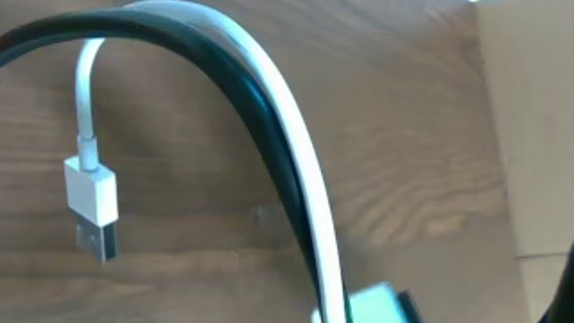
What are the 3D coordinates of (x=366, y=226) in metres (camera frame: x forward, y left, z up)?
(0.582, -0.081, -0.066)

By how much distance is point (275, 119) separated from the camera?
0.097m

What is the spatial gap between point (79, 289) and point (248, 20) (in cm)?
26.9

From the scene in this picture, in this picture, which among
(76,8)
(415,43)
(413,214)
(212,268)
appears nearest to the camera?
(76,8)

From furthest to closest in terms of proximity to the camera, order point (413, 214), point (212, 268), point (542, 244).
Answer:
1. point (542, 244)
2. point (413, 214)
3. point (212, 268)

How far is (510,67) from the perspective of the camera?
34.33 inches

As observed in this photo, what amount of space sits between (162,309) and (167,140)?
117 mm

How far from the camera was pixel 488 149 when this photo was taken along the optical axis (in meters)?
0.853

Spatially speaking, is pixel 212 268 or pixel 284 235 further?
pixel 284 235

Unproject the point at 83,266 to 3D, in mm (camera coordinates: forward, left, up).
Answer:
(357, 120, -63)

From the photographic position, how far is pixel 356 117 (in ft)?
1.984

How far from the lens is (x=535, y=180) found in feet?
2.769

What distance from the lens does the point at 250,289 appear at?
17.72 inches

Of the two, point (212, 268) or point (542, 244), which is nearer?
point (212, 268)

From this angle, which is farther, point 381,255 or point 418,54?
point 418,54

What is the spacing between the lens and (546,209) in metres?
0.833

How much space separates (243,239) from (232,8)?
195 mm

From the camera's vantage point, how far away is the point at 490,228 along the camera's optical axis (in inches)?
31.61

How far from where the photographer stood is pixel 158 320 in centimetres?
38.5

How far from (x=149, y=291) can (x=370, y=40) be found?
39.7cm

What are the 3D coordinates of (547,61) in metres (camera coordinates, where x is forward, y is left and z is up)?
(0.833, -0.386, 0.147)

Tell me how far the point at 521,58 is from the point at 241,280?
622 millimetres

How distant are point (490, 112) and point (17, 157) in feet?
2.376
